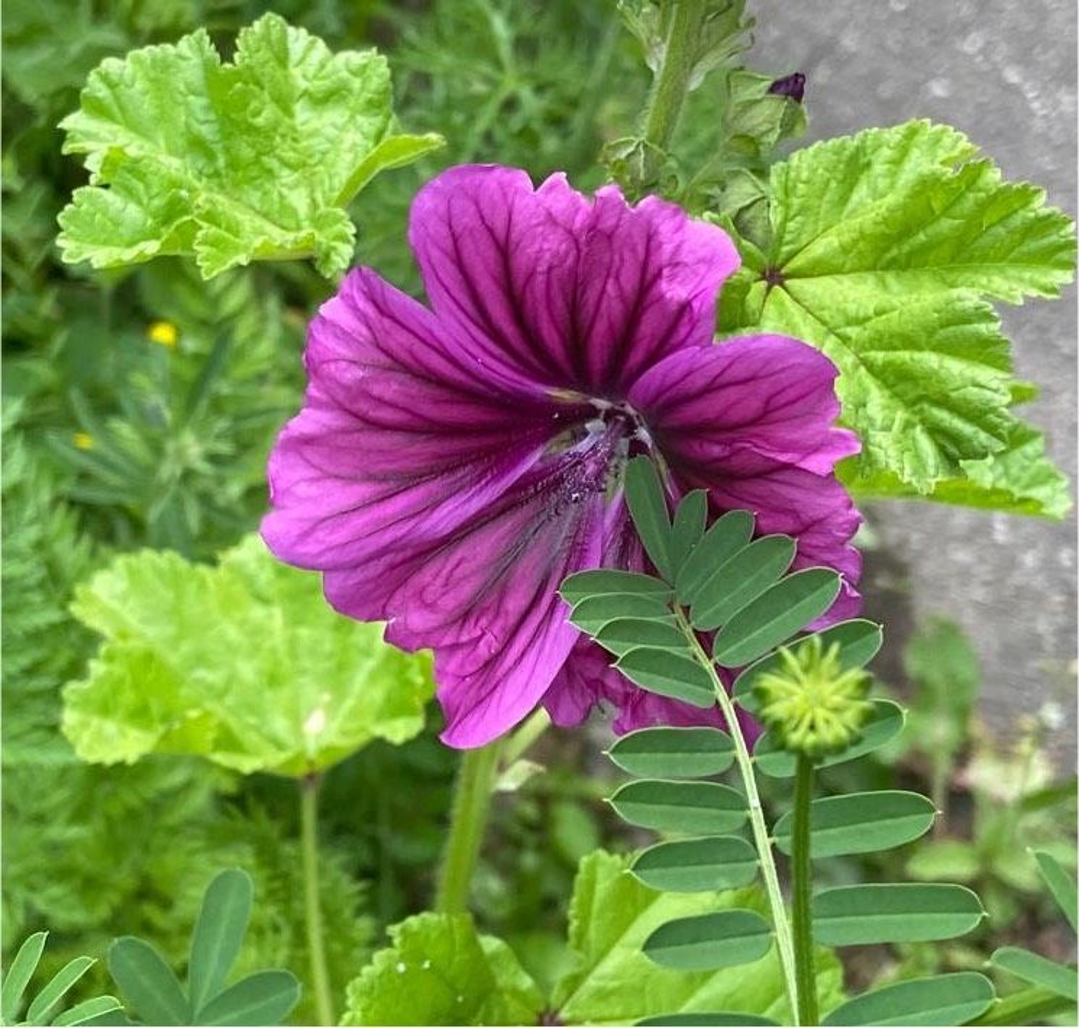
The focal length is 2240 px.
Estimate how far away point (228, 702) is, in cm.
33.1
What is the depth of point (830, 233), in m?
0.232
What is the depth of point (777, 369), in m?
0.205
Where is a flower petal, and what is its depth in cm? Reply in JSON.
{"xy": [567, 275], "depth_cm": 21.2}
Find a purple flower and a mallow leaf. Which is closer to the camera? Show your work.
Purple flower: at (540, 436), depth ≈ 23.2 cm
Mallow leaf: at (229, 151), depth ≈ 26.1 cm
Comparison: 23.2 < 26.1
Closer: purple flower
